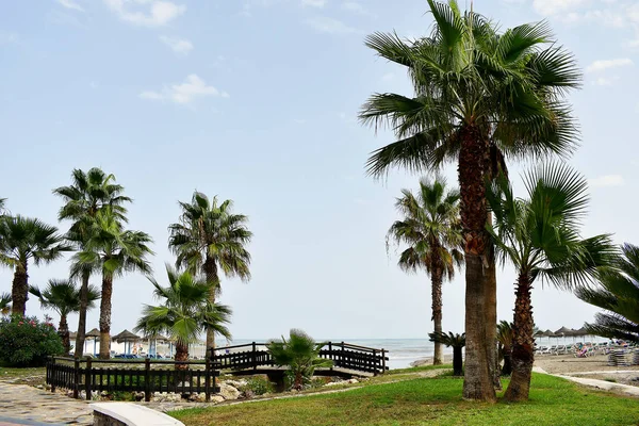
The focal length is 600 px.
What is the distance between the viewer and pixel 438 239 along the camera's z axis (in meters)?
27.8

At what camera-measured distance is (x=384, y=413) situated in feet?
36.0

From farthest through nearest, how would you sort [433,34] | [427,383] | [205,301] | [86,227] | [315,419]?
[86,227], [205,301], [427,383], [433,34], [315,419]

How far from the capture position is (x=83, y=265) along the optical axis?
1150 inches

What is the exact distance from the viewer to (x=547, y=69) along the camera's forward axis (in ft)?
42.7

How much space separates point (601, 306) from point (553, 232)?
5.23ft

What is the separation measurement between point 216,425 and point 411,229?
18.8 m

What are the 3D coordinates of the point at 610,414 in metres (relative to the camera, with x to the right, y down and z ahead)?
(5.11, 3.54, 10.58)

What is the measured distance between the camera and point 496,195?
12594 mm

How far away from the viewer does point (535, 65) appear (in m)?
13.1

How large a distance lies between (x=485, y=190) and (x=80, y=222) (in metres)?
23.5

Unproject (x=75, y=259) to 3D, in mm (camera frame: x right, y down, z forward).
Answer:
(-10878, 2062, 26828)

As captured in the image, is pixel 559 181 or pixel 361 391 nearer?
pixel 559 181

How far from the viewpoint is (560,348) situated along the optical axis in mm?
53688

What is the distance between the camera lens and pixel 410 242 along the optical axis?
93.0 feet

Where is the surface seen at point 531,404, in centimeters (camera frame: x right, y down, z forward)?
(416, 374, 1179)

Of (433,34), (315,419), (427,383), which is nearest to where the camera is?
(315,419)

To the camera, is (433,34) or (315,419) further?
(433,34)

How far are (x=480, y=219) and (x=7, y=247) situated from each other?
26918 mm

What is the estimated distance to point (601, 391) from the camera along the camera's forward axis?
1487cm

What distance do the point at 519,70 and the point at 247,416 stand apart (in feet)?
28.7

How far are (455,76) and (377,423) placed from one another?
21.6 feet
